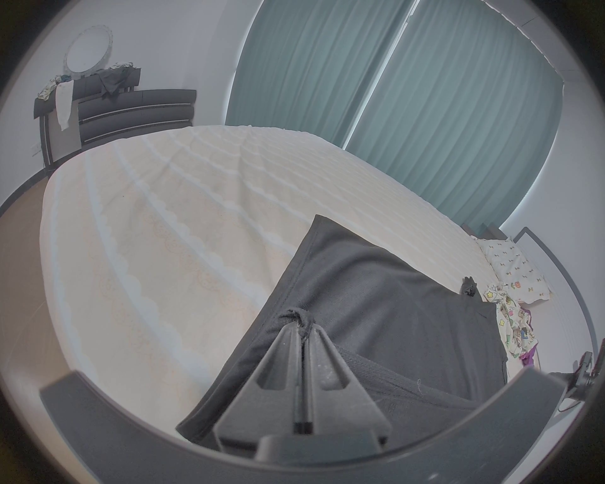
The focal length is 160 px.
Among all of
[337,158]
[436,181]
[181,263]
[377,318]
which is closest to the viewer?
[181,263]

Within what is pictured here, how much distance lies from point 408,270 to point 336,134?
1.530 m

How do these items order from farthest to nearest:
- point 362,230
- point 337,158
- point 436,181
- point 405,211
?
point 436,181, point 337,158, point 405,211, point 362,230

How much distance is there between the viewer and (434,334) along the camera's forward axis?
0.166 meters

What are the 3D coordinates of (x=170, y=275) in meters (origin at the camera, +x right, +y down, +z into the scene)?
(-0.121, 0.031, 0.125)

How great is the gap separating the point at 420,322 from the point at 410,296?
1.71 inches

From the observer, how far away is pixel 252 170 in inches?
12.87

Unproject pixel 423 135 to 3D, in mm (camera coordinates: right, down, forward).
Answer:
(1026, -899, 1034)

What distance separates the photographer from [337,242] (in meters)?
0.234

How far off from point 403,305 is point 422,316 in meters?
0.038

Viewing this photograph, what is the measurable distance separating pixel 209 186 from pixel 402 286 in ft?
1.127

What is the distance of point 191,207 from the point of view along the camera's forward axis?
0.192m

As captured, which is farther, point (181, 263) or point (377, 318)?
point (377, 318)

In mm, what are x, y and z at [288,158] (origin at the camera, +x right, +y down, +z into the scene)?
(-42, -256, 470)

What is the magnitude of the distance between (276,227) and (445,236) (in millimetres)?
734

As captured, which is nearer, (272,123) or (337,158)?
(337,158)

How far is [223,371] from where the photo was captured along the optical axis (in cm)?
9.2

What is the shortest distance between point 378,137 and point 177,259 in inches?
64.37

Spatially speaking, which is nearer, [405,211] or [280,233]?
[280,233]

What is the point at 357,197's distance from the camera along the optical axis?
43.2 centimetres

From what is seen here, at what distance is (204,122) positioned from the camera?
4.925ft

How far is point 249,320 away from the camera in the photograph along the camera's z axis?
127mm

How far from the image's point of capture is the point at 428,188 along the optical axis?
123.4 cm
